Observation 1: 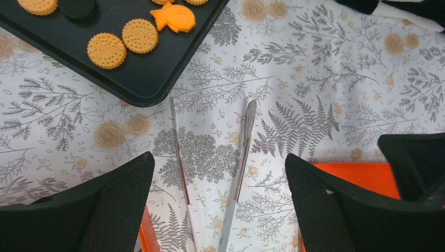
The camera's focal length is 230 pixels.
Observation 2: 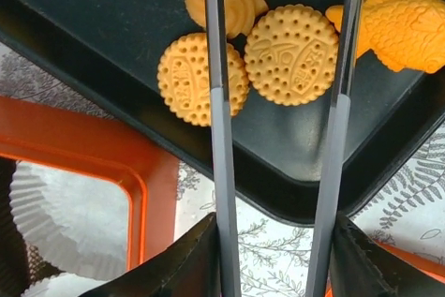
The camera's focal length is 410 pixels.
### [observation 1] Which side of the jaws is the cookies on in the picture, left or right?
left

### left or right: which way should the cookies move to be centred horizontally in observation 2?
left

